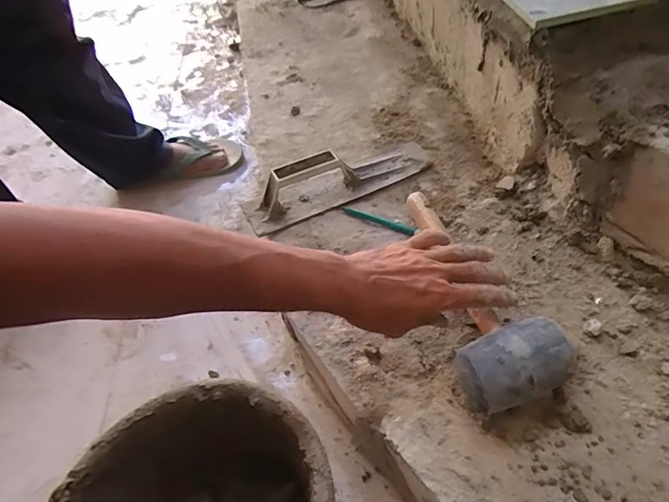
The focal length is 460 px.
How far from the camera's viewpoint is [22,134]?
1.25 meters

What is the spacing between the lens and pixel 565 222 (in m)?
0.55

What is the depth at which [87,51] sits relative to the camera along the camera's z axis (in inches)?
31.29

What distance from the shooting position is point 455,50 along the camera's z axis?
74.9 cm

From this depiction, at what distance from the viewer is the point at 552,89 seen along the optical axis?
49.3 cm

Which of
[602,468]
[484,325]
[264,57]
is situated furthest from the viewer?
[264,57]

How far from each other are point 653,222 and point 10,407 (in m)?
0.90

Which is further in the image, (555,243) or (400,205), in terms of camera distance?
(400,205)

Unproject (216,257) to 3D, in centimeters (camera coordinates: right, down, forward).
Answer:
(-8.4, 0.6, 34.6)

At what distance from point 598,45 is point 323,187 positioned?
0.37 metres

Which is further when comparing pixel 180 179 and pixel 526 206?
pixel 180 179

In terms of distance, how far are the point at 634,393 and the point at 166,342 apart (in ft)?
2.08

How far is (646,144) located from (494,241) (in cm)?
19.6

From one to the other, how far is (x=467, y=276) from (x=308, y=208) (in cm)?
27.4

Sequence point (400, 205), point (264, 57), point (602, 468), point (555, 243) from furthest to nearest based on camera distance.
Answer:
point (264, 57), point (400, 205), point (555, 243), point (602, 468)

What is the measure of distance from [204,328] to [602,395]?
1.834 ft

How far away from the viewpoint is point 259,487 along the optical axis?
1.696 ft

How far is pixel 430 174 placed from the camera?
655 mm

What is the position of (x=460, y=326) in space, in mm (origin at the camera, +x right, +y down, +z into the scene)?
(141, 85, 493)

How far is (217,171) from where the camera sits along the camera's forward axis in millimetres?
995

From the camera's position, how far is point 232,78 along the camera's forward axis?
4.113 ft

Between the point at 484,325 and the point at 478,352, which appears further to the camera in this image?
the point at 484,325

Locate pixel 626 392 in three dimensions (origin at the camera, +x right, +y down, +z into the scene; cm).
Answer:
(28.4, 13.7, 40.8)
